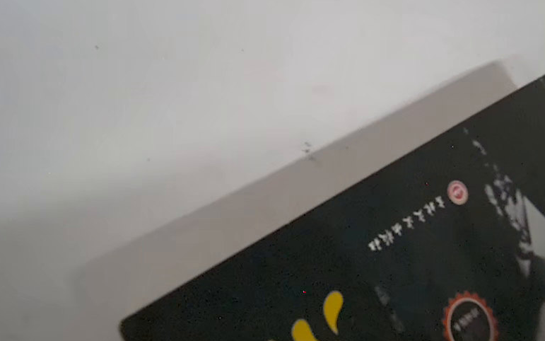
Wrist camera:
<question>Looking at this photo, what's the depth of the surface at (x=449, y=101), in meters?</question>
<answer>About 0.146 m</answer>
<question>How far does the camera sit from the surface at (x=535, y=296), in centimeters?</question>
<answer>About 11.6 cm</answer>
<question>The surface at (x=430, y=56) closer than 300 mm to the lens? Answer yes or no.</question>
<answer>Yes</answer>
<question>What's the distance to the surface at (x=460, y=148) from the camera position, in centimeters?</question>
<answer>About 12.5 cm</answer>
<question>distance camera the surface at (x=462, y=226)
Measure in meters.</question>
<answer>About 0.118 m</answer>
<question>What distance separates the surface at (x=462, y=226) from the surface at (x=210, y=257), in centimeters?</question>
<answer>About 6.4 cm</answer>
